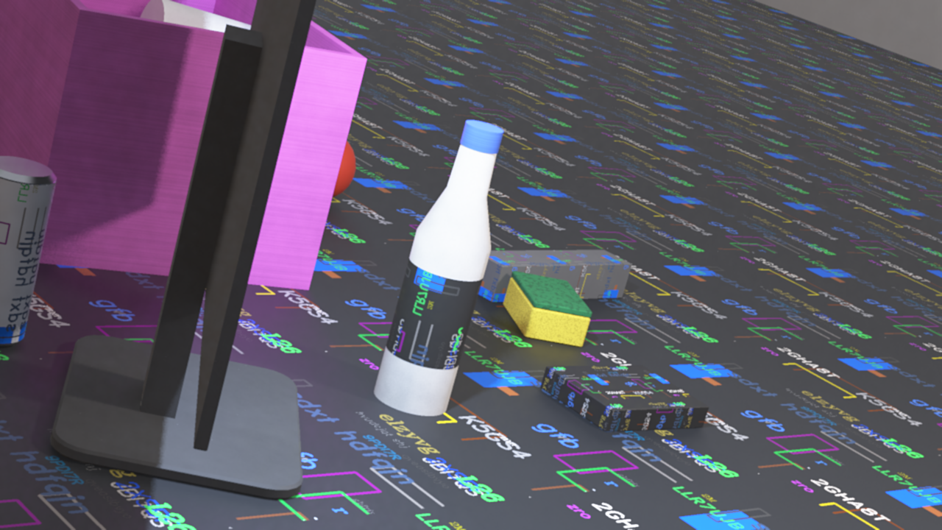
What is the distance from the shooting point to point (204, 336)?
1.144m

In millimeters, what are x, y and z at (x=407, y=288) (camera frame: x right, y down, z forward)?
(-50, 18, 1414)

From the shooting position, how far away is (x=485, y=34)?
3410 mm

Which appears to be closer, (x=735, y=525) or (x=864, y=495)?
(x=735, y=525)

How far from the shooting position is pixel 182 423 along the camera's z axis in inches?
49.76

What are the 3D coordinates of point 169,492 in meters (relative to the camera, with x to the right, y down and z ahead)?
(-0.196, 0.148, 1.177)

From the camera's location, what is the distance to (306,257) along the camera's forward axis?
1643 millimetres

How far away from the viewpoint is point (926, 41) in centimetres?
501.3

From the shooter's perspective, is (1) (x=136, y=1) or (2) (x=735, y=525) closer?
(2) (x=735, y=525)

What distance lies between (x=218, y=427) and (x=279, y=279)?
1.241 ft

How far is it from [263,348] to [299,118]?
0.226 meters

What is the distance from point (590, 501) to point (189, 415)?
30.5 cm

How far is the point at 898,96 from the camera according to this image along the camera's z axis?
163.67 inches

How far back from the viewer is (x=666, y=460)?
1.478 m

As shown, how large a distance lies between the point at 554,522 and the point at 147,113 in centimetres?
51.0

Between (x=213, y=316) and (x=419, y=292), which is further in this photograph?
(x=419, y=292)

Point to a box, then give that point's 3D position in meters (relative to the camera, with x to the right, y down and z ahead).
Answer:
[560, 265], at (0.090, 0.000, 1.819)

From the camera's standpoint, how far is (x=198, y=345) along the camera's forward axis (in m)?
1.446

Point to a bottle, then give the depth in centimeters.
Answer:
(441,283), 139.7 centimeters
